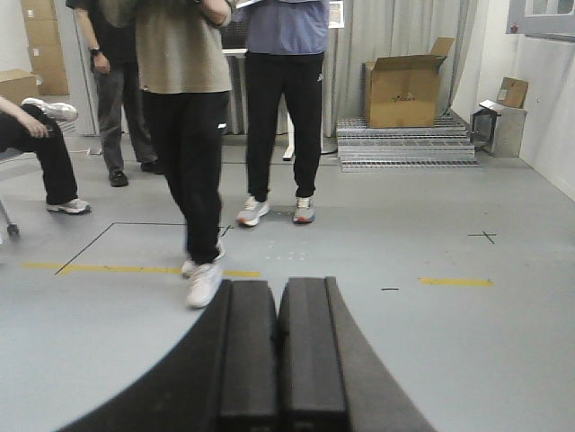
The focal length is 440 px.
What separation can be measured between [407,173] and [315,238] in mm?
1175

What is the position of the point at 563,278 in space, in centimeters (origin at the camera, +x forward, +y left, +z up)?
(178.9, -114.6, -33.1)

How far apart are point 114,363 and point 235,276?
23.54 inches

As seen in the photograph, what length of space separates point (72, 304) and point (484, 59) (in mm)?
3418

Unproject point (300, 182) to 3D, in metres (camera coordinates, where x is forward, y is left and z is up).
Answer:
(2.344, -0.121, 0.073)

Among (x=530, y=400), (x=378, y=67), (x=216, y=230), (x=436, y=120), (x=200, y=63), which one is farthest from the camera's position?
(x=436, y=120)

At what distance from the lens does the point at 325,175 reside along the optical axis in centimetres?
305.9

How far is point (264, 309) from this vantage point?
101 millimetres

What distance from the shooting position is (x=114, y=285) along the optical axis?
6.048 feet

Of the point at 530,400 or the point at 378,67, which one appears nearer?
the point at 530,400

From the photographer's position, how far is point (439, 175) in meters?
2.99

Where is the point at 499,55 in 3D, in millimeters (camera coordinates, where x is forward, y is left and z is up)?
(3543, -1754, 1114)

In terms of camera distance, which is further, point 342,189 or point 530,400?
point 342,189

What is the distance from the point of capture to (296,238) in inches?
86.00

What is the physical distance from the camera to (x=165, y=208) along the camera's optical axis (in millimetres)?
2604

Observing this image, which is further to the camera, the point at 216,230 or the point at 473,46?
the point at 473,46

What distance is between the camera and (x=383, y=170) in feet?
10.25

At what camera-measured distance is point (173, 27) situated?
148.1cm

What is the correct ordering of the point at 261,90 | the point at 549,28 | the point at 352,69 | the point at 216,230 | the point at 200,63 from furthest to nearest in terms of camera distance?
the point at 352,69
the point at 549,28
the point at 261,90
the point at 216,230
the point at 200,63

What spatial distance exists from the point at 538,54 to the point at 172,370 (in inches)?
140.77

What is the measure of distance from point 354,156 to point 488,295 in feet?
5.63

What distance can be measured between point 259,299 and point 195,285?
5.461ft

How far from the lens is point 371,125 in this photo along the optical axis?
11.153ft
